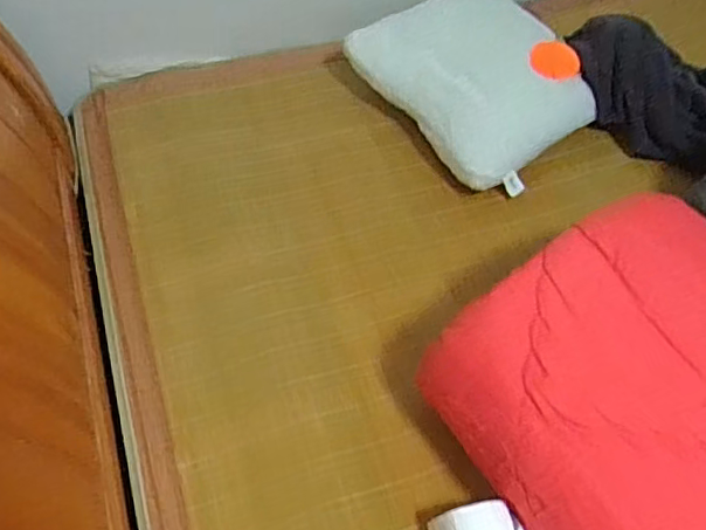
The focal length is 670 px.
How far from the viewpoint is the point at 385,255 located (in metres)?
0.934

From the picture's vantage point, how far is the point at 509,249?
37.56 inches

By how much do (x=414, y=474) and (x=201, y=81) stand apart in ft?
2.348

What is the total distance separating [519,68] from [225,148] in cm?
47.1

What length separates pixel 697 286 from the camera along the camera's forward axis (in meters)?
0.661

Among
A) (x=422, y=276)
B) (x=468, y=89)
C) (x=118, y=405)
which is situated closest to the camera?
(x=118, y=405)

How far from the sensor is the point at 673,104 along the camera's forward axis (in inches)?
39.51

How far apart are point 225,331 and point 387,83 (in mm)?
476

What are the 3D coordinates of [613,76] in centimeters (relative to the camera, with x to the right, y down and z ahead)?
(41.2, -29.8, 106.2)

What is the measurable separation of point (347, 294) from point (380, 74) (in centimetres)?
39.1

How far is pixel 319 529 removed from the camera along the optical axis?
0.720 meters

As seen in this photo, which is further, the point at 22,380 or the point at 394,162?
the point at 394,162

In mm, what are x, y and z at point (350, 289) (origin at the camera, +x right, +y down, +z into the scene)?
(-4, 32, 891)

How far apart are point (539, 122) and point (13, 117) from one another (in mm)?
728

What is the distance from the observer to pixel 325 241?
0.936 meters

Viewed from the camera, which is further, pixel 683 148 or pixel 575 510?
pixel 683 148

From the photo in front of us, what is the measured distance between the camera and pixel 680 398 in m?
0.637

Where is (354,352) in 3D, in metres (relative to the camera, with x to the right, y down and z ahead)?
(0.002, 0.108, 0.834)

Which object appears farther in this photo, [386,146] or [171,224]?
[386,146]

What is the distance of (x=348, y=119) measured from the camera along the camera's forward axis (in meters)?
1.091

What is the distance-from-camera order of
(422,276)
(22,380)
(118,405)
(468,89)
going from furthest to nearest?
(468,89), (422,276), (118,405), (22,380)

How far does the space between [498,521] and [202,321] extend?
42.7cm

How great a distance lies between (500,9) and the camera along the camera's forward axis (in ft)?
3.618
